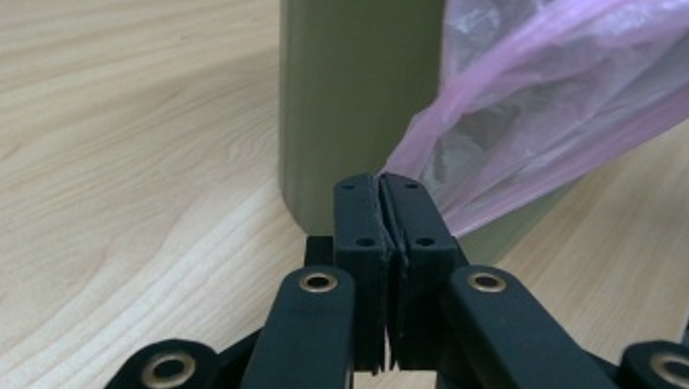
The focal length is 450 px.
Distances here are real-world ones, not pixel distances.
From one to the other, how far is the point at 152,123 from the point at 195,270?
4.88 inches

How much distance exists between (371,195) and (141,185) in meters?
0.21

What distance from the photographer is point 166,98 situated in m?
0.32

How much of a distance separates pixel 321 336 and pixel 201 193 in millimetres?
225

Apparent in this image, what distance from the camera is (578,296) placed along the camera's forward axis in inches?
10.75

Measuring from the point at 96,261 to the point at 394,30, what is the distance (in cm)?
18.2

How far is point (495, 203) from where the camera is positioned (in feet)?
0.46

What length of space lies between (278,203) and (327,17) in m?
0.13

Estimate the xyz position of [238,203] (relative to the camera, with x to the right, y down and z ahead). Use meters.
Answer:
(-0.064, 0.006, 0.269)

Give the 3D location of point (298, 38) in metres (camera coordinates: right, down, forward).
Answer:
(-0.019, -0.065, 0.189)

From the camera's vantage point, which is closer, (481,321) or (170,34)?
(481,321)

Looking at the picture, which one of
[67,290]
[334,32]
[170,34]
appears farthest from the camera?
[170,34]

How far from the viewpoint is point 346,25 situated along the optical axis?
16.5 centimetres

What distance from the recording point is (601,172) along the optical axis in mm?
372

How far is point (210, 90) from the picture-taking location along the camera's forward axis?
1.115 feet

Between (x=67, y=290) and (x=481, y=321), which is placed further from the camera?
(x=67, y=290)

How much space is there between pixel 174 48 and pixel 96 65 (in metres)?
0.06

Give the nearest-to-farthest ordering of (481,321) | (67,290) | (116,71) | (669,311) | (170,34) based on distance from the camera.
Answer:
(481,321) < (67,290) < (669,311) < (116,71) < (170,34)

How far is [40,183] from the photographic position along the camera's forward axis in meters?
0.25

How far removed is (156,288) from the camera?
22.0 cm

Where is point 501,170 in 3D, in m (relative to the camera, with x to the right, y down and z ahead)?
(0.045, -0.007, 0.130)

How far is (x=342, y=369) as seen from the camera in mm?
55

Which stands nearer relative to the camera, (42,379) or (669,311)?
(42,379)
